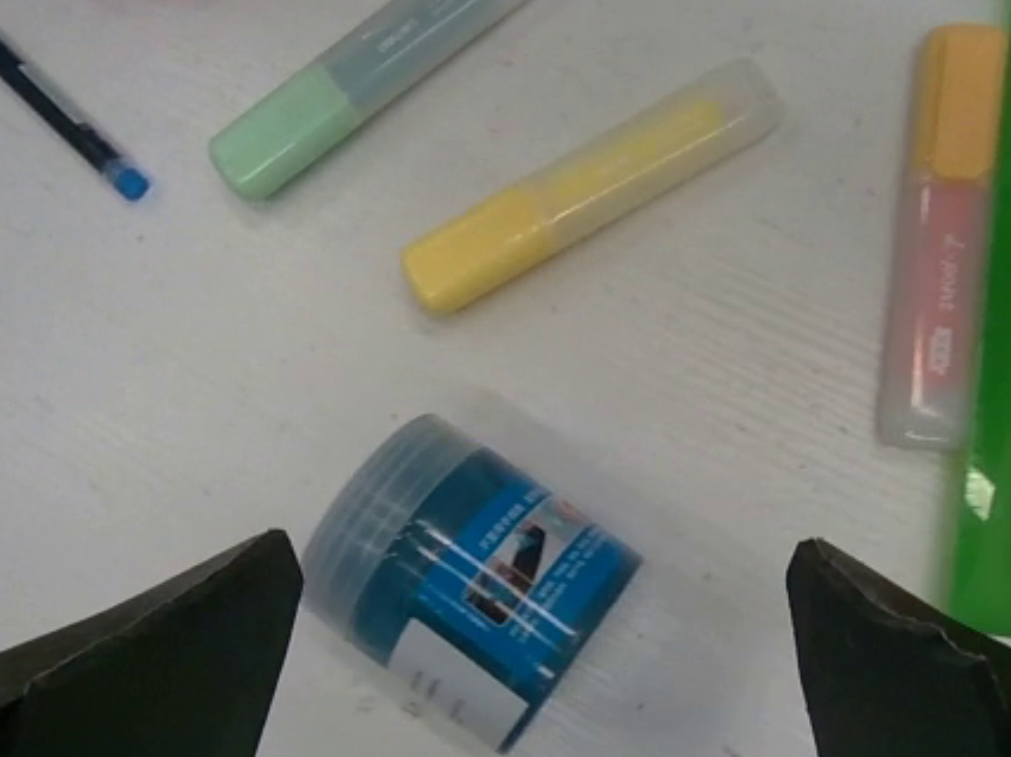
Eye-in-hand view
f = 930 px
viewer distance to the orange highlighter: 0.25 metres.
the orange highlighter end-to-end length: 0.12 metres.
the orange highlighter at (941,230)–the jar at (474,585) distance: 0.16 metres.
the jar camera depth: 0.22 metres.
